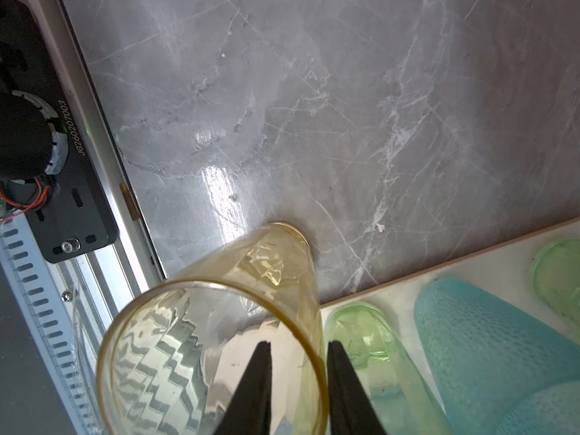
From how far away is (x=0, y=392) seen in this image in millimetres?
293

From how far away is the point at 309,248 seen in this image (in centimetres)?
22.3

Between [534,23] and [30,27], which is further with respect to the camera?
[30,27]

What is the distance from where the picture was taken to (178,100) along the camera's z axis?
21.6cm

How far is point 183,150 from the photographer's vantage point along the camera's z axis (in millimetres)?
223

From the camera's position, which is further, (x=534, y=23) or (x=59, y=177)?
(x=59, y=177)

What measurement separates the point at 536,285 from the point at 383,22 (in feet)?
0.733

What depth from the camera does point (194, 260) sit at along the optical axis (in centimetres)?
24.0

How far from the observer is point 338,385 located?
0.245ft

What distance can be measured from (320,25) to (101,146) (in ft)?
0.689

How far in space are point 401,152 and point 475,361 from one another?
138mm

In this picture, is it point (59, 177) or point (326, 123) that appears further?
point (59, 177)

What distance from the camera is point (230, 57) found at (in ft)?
0.670

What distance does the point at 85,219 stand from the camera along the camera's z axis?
0.780 feet

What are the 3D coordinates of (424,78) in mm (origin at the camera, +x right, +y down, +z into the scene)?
(103, -100, 189)

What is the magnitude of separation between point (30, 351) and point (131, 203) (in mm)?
182

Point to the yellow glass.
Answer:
(223, 303)

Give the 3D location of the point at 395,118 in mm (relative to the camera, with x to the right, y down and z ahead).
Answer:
(83, -73, 197)
